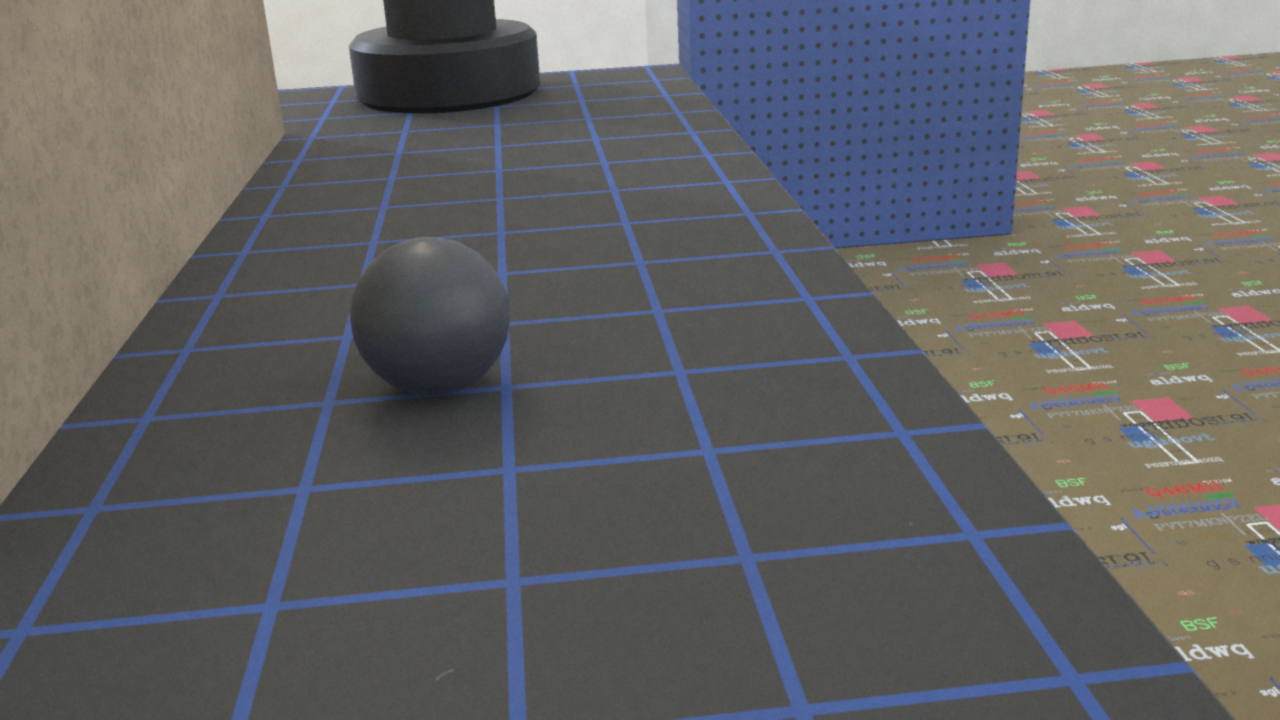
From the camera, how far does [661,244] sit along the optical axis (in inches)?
16.48

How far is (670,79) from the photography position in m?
0.695

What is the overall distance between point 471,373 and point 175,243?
0.166 metres

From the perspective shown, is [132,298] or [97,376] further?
[132,298]

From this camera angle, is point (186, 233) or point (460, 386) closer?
point (460, 386)

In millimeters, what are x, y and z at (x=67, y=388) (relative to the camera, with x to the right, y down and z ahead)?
(-146, 7, 312)

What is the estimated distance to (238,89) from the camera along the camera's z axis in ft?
1.703

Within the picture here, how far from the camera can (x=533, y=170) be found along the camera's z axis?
51.9 cm

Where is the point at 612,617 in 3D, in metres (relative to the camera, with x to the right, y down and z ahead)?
(-0.005, 0.047, 0.221)

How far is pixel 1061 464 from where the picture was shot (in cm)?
154.7

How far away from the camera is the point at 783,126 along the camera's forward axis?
226.0cm

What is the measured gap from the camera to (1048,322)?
1980mm

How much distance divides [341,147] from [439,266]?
0.306m

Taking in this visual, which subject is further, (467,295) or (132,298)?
(132,298)

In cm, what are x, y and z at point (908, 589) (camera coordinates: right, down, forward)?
(4.9, 4.2, 22.5)

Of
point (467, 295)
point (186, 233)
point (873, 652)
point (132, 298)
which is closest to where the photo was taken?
point (873, 652)

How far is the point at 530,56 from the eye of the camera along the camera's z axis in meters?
0.656

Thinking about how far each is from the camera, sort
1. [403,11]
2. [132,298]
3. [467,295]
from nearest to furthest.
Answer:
[467,295]
[132,298]
[403,11]

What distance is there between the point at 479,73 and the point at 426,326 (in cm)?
37.1

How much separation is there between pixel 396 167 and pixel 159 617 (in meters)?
0.335

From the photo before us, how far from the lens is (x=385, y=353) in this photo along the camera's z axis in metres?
0.294

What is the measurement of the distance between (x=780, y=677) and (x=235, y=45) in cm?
41.6

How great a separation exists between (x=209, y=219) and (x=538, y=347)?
0.607 feet
